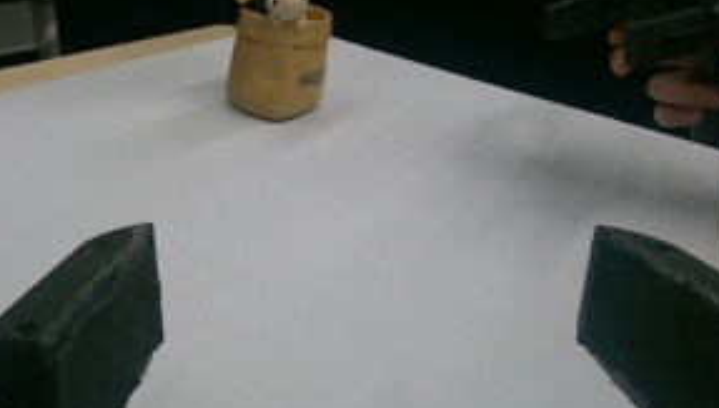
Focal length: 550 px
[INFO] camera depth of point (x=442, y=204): 366 millimeters
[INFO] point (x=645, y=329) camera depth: 92 millimeters
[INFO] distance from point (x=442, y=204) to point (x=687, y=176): 250 millimeters
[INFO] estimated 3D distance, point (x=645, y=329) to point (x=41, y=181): 319 millimeters
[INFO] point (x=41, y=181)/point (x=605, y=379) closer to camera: point (x=605, y=379)
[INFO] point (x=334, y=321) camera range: 254 millimeters
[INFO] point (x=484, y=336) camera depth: 264 millimeters
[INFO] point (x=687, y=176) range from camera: 478 millimeters
